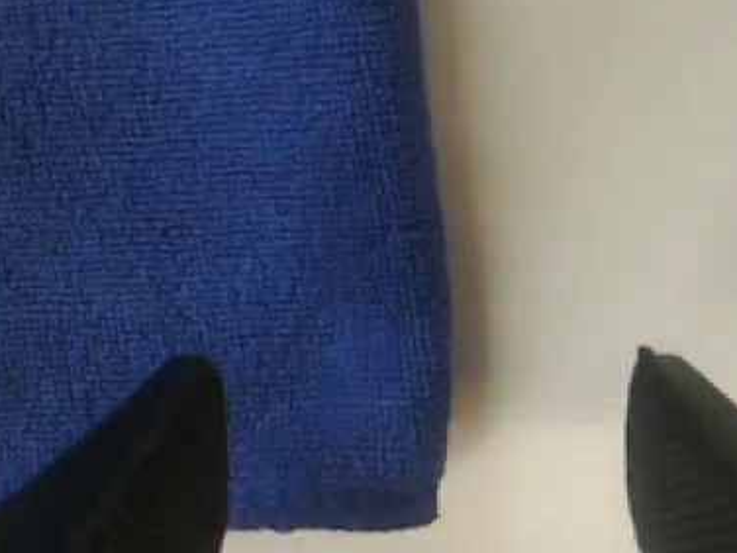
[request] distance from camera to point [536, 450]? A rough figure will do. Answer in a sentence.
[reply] It's about 15 cm away.
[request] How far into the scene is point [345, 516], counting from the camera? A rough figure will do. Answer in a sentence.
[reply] Its depth is about 15 cm.
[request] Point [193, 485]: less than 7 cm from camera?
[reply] no
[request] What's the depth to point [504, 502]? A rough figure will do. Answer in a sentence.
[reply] I'd say 15 cm.
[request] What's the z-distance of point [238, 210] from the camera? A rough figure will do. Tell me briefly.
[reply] 14 cm from the camera.
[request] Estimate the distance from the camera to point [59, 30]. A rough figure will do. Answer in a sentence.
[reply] I'd estimate 14 cm.
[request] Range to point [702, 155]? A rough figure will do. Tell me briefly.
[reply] Depth: 14 cm.
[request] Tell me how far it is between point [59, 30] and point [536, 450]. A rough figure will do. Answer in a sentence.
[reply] My estimate is 9 cm.
